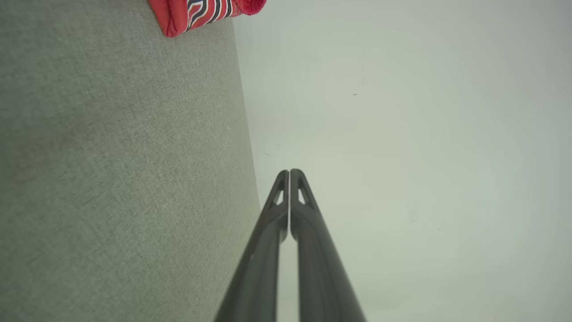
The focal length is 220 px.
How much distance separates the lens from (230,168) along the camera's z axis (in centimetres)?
34.2

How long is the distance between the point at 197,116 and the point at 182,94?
0.03 metres

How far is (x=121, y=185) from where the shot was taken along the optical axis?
0.15m

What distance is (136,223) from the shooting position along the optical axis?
160mm

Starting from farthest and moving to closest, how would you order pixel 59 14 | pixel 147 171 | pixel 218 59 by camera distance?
pixel 218 59 > pixel 147 171 > pixel 59 14

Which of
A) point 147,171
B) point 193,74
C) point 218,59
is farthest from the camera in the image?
point 218,59

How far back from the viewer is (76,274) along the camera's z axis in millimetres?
119

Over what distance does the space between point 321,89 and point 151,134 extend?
1.446 feet

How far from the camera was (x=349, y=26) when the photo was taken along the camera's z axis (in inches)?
18.94

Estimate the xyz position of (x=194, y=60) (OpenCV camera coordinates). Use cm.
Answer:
(-10.1, -12.0, 23.4)

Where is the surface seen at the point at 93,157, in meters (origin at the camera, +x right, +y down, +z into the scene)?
(-0.117, -0.008, 0.127)

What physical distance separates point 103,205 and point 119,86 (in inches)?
3.14

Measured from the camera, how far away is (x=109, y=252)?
139 mm

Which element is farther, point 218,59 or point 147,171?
point 218,59

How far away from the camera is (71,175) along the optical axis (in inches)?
4.55

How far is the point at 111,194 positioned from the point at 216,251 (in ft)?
0.57

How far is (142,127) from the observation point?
163 millimetres

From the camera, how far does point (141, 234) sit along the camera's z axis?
0.16m

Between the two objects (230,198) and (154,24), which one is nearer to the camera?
(154,24)

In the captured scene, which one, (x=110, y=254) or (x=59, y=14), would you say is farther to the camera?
(x=110, y=254)

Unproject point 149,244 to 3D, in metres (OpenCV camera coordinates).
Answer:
(-0.111, 0.060, 0.173)

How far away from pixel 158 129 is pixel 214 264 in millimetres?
188

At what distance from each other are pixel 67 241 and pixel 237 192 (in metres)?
0.26
